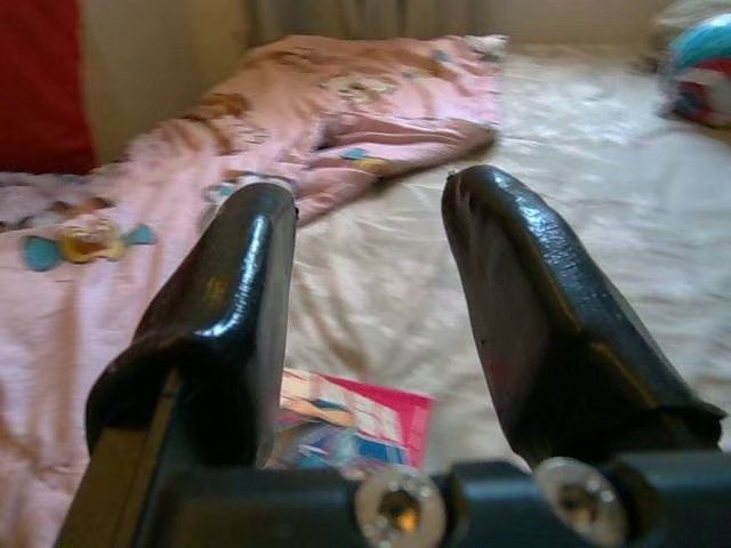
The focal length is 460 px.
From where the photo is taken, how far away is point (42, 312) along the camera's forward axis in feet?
1.520

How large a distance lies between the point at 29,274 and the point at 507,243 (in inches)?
22.69

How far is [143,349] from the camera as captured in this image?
6.5cm

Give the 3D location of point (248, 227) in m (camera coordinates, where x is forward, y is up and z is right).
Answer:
(0.072, 0.007, -0.018)

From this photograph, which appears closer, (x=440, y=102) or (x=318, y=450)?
(x=318, y=450)

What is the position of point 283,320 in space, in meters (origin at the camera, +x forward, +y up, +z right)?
(0.084, -0.009, -0.015)

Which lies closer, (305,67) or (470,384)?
(470,384)

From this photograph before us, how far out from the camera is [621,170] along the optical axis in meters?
0.739

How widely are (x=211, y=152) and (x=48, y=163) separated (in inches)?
11.94

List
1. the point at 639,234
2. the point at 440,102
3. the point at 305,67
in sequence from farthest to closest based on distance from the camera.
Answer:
the point at 305,67, the point at 440,102, the point at 639,234

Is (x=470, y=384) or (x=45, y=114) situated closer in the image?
(x=470, y=384)

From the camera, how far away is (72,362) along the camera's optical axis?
0.423m

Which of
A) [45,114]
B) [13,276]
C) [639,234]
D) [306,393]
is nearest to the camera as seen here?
[306,393]

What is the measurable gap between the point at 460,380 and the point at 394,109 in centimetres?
64.7

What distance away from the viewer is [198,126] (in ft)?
2.915

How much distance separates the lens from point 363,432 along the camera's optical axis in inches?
15.26

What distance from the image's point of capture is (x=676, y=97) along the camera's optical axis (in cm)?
85.4

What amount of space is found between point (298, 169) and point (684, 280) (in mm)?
526

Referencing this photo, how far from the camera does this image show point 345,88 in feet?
3.375

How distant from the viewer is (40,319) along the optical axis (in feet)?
1.501

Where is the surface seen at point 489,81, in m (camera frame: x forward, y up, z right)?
(1.018, 0.426, 0.280)

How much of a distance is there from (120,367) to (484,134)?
2.671 feet

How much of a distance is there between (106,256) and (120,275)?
0.035 meters
